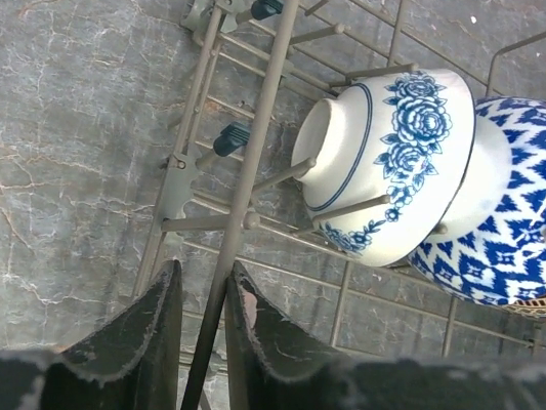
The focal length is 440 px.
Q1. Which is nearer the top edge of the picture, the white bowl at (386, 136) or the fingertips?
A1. the white bowl at (386, 136)

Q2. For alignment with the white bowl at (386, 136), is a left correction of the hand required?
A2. no

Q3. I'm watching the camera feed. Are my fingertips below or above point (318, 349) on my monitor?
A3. above

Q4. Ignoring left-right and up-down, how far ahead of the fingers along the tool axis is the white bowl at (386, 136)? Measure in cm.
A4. 8.4 cm

